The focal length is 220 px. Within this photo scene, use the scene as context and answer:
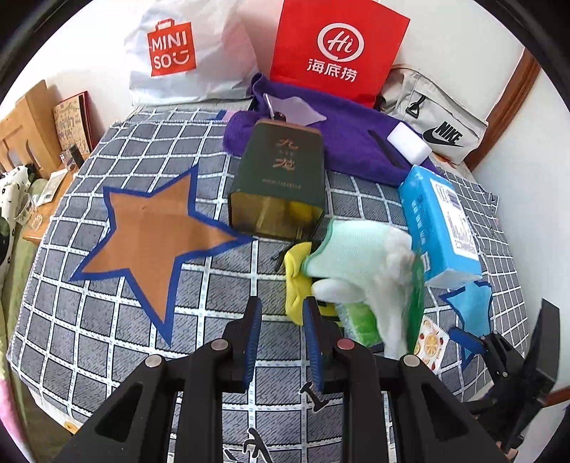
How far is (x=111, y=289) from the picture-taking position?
158mm

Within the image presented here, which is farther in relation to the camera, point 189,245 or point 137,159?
point 137,159

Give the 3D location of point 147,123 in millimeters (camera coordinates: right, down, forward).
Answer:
(-220, -205, 267)

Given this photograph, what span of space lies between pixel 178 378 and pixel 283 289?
0.449 ft

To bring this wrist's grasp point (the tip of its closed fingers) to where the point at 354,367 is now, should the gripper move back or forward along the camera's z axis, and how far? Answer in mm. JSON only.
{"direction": "back", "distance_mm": 66}

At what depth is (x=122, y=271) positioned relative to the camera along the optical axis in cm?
16.9

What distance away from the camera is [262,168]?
17.6 cm

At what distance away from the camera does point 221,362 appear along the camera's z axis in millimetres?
70

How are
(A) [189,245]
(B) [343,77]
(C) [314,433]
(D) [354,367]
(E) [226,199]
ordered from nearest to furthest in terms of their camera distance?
(D) [354,367] < (C) [314,433] < (A) [189,245] < (E) [226,199] < (B) [343,77]

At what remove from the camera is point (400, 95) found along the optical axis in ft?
1.119

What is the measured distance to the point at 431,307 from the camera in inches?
8.26

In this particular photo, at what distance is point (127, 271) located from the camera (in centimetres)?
17.0

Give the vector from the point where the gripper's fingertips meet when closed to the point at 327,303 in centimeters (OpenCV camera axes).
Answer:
(4.0, 1.3, 5.2)

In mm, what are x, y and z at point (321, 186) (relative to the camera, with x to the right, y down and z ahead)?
(34, -51, 178)

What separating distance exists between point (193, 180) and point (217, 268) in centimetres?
11.4

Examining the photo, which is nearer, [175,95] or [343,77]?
[175,95]

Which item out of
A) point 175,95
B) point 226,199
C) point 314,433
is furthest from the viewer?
point 175,95

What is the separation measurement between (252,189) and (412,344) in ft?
0.582

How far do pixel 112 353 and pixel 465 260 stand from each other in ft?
1.223

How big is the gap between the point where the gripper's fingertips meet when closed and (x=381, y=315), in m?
0.075

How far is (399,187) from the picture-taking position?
286mm

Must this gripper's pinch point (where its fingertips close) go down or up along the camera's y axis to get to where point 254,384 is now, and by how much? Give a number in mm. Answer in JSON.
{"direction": "down", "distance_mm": 75}

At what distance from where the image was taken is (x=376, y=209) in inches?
10.40

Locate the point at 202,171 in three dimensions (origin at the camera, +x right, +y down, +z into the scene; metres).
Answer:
(-0.095, -0.092, 0.241)

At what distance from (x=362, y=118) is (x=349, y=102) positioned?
0.143 feet

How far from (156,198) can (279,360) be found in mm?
207

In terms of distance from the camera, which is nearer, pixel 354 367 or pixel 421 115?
pixel 354 367
